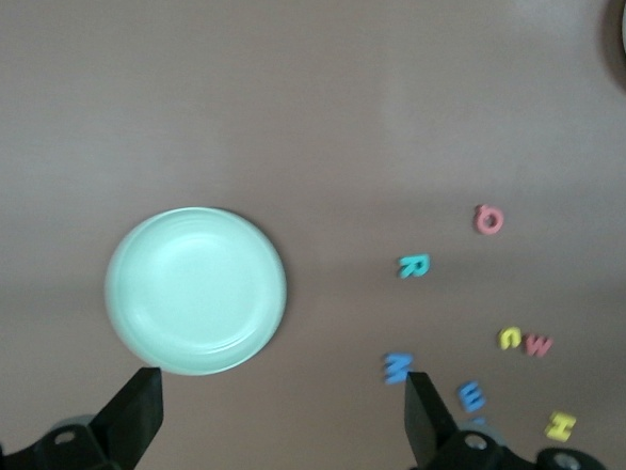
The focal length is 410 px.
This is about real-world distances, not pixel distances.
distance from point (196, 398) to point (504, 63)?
57 cm
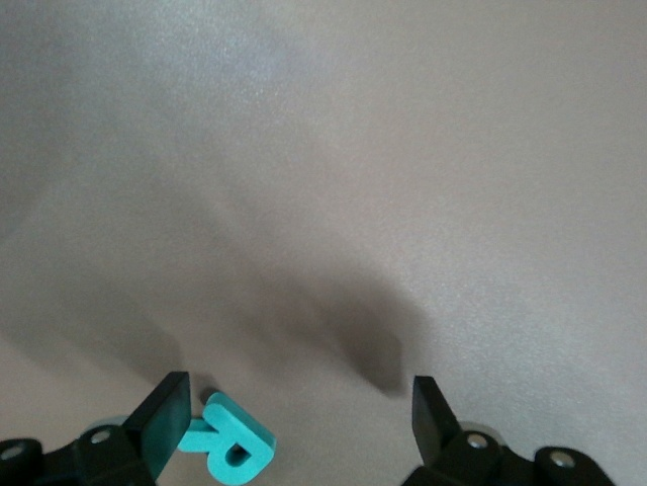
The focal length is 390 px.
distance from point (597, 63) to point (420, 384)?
14 cm
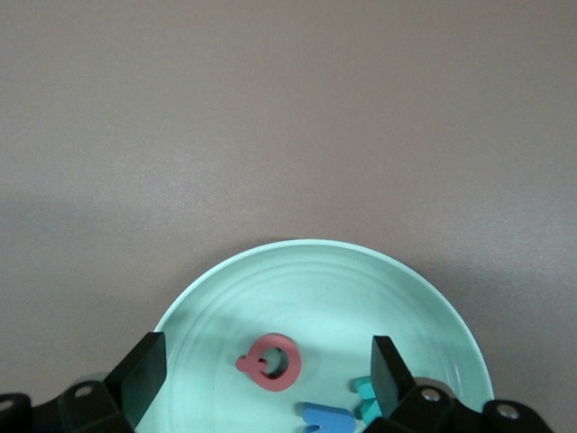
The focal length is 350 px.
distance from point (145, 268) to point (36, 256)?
7 cm
